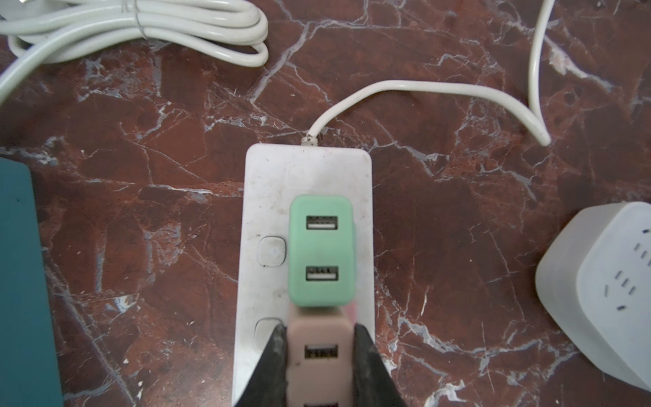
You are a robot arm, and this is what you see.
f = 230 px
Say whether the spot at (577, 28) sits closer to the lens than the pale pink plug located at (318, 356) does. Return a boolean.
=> false
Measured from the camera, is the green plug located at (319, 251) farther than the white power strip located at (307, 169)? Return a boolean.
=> false
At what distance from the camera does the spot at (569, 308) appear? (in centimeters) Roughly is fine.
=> 15 centimeters
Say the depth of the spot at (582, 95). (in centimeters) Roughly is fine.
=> 21 centimeters
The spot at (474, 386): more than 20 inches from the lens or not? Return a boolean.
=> false
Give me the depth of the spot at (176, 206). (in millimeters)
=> 159 millimeters
